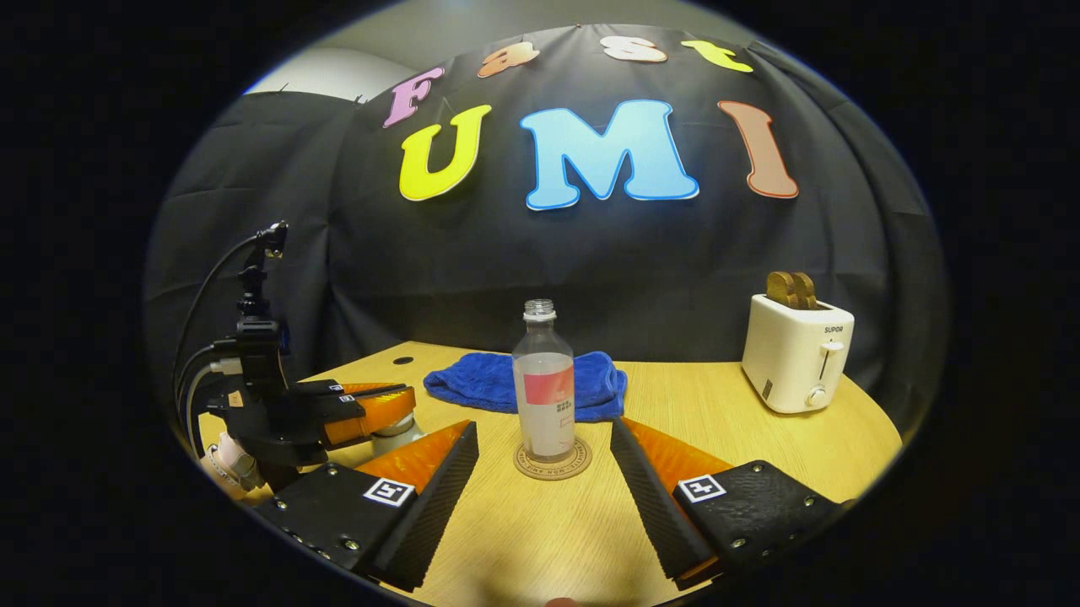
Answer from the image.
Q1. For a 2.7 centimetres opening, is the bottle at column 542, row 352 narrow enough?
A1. Nope

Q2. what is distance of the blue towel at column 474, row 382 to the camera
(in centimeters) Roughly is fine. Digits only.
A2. 46

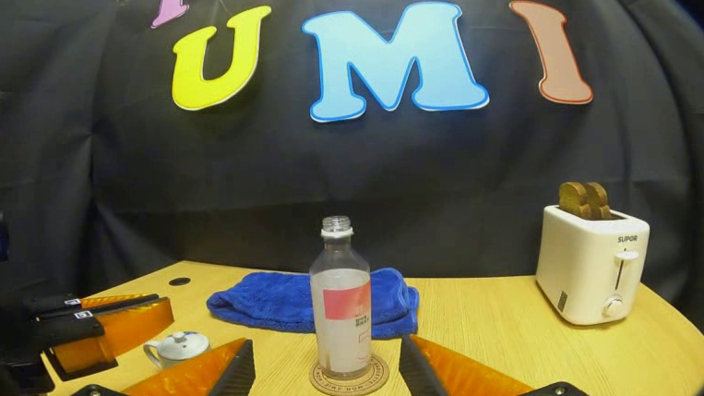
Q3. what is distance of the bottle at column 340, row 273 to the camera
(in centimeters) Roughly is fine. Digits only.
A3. 27

